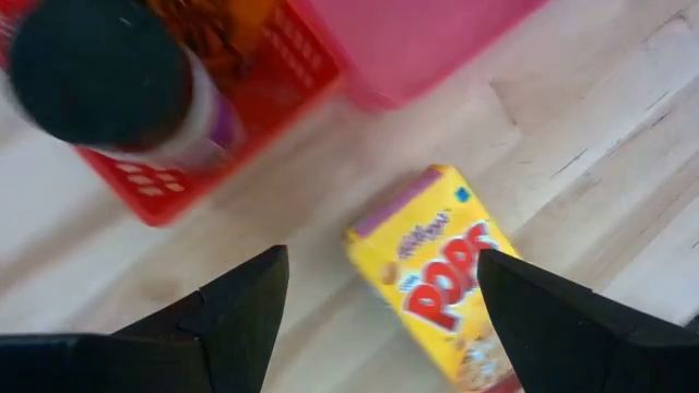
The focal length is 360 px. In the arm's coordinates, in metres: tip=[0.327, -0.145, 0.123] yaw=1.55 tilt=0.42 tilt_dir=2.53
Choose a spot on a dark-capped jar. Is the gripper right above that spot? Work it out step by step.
Dark-capped jar: pixel (104, 71)
Going straight down, the gripper lands at: (326, 230)
Gap right in the picture ≈ -0.078 m
Gap up in the picture ≈ 0.052 m
Picture right, in the arm's axes = (cos(yaw), sin(yaw)) = (cos(1.55), sin(1.55)) = (0.021, 1.000)
Picture up, in the arm's axes = (-sin(yaw), cos(yaw)) = (-1.000, 0.021)
Move = gap right * picture right + gap up * picture up = -0.078 * (0.021, 1.000) + 0.052 * (-1.000, 0.021) = (-0.054, -0.077) m
Goal = tip + move = (0.327, -0.145) + (-0.054, -0.077) = (0.273, -0.222) m
Length of the move = sqrt((-0.054)^2 + (-0.077)^2) = 0.094 m
Lined up (within 0.02 m)? 0.094 >= 0.02, so no
